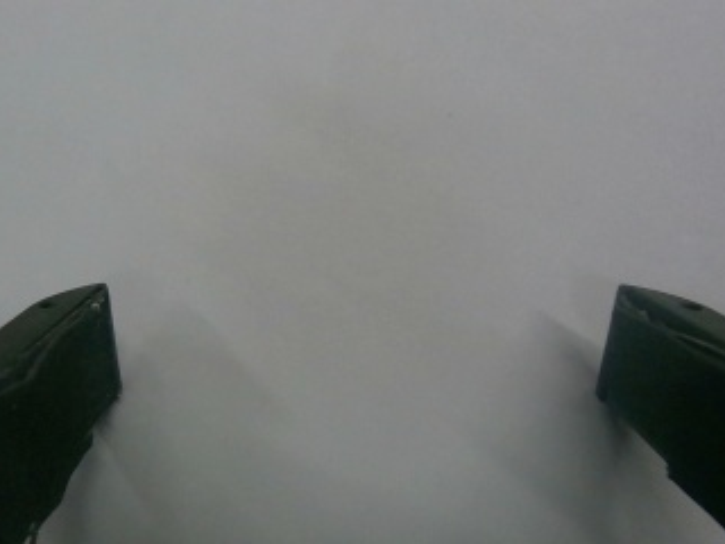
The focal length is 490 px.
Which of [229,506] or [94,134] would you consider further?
[94,134]

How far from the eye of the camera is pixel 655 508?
107 millimetres

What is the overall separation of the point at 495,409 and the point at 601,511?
0.092 ft

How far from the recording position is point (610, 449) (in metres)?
0.111

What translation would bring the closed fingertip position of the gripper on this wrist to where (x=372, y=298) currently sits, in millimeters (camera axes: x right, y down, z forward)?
(5, 0, 5)

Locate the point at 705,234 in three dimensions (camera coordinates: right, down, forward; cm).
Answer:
(8.7, -1.0, 13.4)

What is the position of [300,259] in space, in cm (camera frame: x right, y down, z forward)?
(-1.5, -0.3, 12.0)

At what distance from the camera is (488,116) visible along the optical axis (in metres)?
0.142

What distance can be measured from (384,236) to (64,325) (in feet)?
0.250

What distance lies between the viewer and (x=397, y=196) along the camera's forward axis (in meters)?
0.130

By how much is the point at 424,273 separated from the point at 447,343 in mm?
18

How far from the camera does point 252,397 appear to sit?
0.106 meters

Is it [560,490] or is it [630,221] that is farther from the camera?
[630,221]

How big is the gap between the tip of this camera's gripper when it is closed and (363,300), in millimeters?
6

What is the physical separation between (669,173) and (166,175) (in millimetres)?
135

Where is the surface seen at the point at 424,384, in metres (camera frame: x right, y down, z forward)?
(0.014, 0.025, 0.112)

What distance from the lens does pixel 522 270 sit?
125 mm

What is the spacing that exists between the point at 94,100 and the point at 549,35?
0.445 ft

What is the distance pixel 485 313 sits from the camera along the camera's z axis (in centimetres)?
12.0

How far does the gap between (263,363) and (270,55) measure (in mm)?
92

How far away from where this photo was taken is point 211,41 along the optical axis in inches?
5.54

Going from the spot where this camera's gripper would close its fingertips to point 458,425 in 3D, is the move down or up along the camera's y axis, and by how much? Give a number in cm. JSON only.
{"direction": "down", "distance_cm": 2.7}

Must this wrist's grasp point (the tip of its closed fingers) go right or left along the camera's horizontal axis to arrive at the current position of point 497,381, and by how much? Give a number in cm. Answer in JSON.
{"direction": "right", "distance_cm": 3.2}

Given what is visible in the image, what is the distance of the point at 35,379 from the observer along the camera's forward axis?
6.1 cm
